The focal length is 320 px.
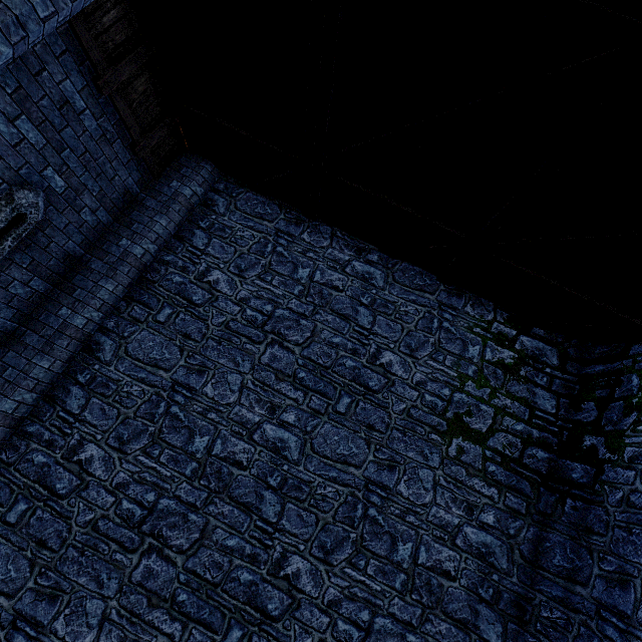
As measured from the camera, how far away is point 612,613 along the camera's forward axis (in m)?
3.76

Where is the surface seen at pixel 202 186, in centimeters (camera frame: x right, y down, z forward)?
(-237, -269, 639)

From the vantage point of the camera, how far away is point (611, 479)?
4.52 meters

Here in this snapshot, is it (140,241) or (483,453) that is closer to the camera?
(483,453)

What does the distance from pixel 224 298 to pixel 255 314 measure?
652 millimetres

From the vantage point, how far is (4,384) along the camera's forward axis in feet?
15.7

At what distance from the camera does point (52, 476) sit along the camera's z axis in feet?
15.6

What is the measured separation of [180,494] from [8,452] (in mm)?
2633

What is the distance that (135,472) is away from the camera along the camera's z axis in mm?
4859

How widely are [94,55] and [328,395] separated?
19.0 feet

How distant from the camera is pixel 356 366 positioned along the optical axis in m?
5.68

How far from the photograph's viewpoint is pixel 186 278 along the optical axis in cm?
595

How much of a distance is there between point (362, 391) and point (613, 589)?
12.6 ft

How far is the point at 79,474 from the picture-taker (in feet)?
15.7

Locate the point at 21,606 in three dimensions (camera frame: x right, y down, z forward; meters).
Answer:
(-3.96, 3.77, 4.24)

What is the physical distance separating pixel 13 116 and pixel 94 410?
4043 mm

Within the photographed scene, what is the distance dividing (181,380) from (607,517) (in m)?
6.49

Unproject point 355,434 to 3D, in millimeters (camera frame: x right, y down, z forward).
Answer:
(572, 1883, 5309)

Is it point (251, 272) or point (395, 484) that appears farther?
point (251, 272)

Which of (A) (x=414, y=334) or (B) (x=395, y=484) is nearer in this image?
(B) (x=395, y=484)

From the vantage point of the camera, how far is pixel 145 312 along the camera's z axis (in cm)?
568
